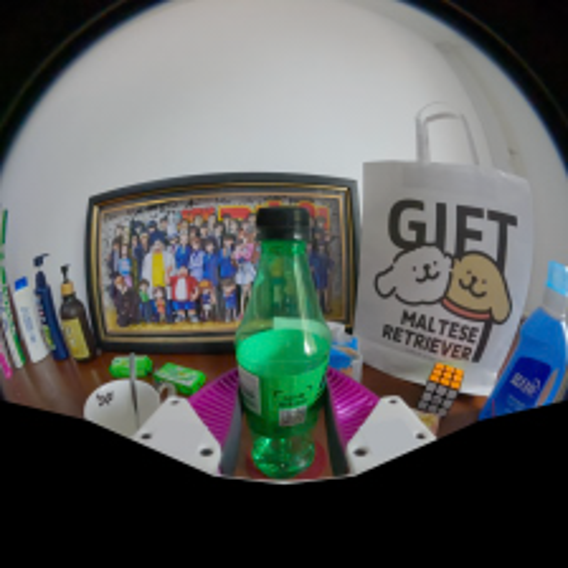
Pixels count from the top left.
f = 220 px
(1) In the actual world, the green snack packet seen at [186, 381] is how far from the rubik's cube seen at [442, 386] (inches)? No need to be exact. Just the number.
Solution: 15
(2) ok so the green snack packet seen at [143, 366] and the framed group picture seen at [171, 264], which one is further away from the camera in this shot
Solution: framed group picture
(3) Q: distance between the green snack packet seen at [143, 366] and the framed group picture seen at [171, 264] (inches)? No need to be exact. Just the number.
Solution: 8
